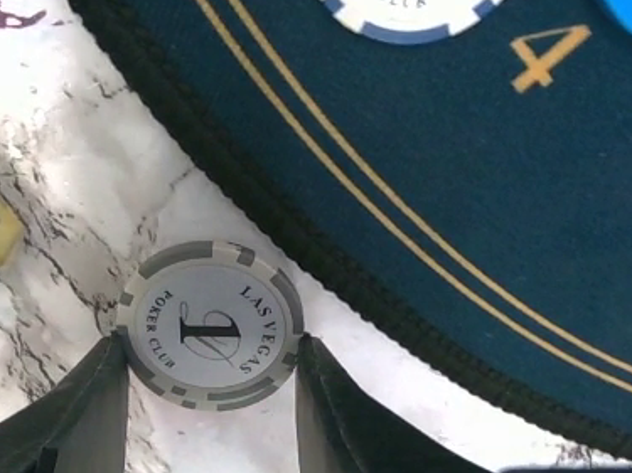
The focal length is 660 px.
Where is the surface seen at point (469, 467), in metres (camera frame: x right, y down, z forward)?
(0.018, 0.027, 0.078)

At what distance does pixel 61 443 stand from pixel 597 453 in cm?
15.8

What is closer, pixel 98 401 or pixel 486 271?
pixel 98 401

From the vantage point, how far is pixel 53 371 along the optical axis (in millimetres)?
154

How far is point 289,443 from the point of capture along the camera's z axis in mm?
175

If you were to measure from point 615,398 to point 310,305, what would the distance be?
8.4 cm

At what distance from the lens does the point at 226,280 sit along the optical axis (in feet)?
0.444

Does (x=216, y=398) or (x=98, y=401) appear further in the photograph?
(x=216, y=398)

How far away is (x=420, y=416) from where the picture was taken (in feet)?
0.574

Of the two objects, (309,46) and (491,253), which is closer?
(309,46)

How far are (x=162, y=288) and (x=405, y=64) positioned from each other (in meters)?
0.065

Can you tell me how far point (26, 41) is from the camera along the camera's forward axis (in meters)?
0.118

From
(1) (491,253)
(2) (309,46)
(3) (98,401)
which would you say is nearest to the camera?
(3) (98,401)

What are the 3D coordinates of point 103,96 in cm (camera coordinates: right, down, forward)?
(-4.1, -2.7, 12.5)

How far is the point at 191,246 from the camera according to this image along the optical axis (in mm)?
132

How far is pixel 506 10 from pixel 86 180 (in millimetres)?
86

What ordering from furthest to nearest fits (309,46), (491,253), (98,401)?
(491,253) → (309,46) → (98,401)

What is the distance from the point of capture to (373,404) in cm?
10.1

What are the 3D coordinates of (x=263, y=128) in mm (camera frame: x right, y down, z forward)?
(-10, -21, 127)

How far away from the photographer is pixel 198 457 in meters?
0.173

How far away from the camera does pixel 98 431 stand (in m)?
0.094

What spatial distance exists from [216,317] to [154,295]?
1.4 centimetres

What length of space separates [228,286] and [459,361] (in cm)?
6.1
